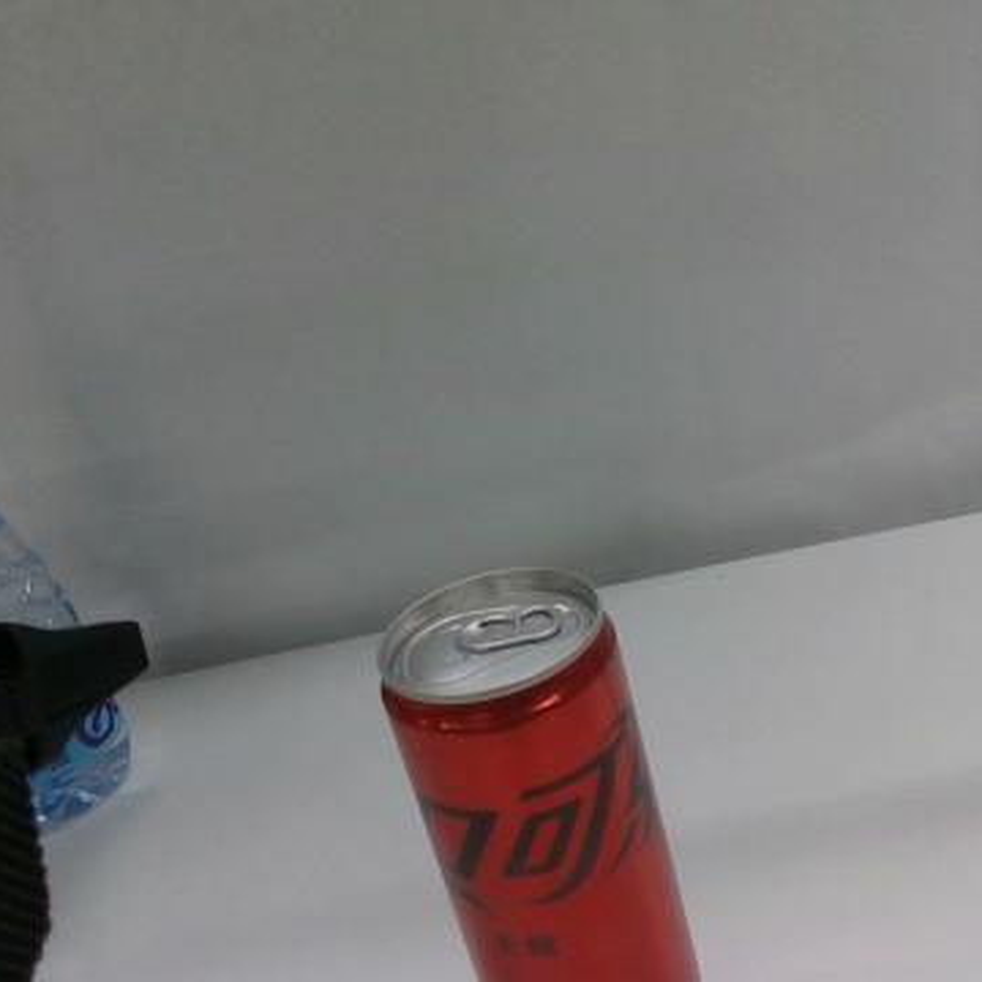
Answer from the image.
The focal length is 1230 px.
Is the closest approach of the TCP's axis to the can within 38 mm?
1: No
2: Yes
1: No

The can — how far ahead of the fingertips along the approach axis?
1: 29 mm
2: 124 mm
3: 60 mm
2: 124 mm

